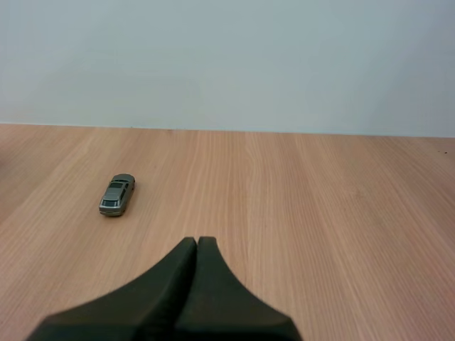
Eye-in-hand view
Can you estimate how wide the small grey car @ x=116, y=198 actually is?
I'd put it at 2.6cm.

